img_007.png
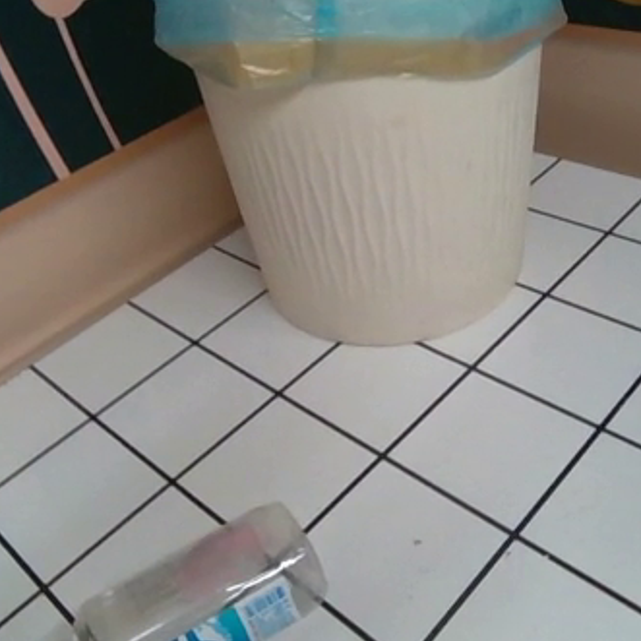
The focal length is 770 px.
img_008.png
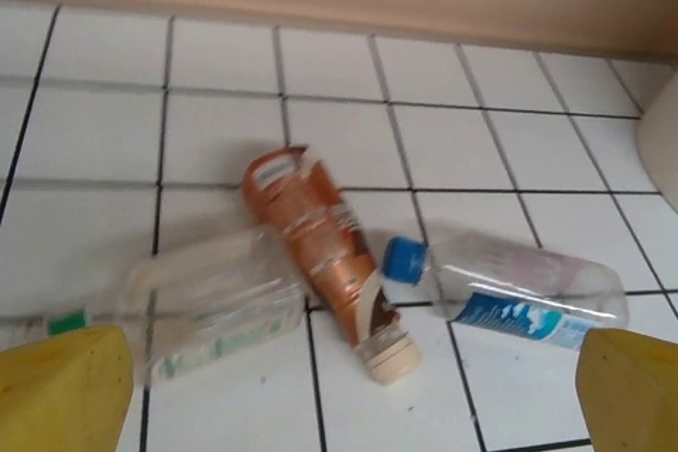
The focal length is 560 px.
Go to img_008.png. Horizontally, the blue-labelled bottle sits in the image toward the right.
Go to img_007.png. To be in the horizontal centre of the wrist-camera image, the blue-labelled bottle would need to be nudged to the right.
